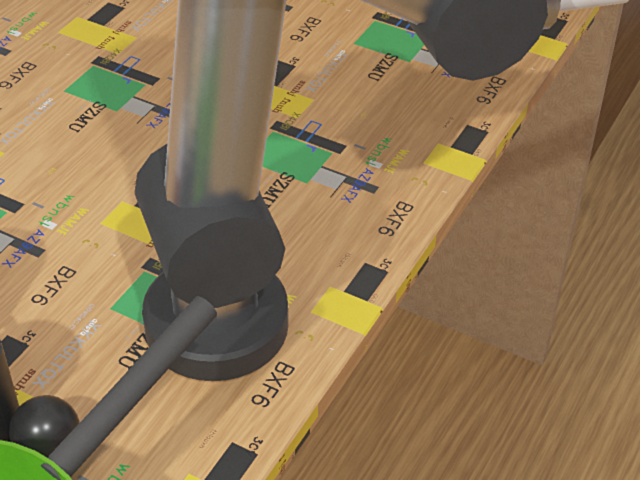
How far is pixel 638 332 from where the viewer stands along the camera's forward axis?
2.117 meters

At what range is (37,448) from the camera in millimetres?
942

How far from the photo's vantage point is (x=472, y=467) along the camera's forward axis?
1.912 m

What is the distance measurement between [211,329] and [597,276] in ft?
4.371

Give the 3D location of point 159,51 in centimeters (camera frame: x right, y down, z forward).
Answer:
(-18.7, -22.0, 138.7)

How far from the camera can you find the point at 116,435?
3.279 feet

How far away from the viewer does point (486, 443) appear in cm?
194.5

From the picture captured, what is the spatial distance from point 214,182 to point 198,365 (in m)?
0.188

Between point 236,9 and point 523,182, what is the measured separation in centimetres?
107.3

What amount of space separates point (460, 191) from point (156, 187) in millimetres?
372

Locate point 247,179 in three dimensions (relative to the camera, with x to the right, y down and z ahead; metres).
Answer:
(-0.056, -0.047, 0.927)

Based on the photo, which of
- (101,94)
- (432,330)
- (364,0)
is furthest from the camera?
(432,330)

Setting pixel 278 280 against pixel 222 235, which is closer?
pixel 222 235

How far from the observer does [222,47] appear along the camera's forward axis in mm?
834

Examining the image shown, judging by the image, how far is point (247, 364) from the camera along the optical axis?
3.386ft

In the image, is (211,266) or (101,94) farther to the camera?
(101,94)

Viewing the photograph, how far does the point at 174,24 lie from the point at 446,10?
593 mm

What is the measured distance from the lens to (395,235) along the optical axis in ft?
3.844

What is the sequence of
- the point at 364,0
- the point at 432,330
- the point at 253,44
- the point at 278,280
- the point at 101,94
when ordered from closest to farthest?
the point at 253,44 → the point at 364,0 → the point at 278,280 → the point at 101,94 → the point at 432,330

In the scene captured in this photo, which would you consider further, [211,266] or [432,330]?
[432,330]

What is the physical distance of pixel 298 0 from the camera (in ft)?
4.802

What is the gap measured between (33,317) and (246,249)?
25.7cm

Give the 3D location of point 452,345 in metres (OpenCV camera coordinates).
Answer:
(0.233, 0.186, 2.093)
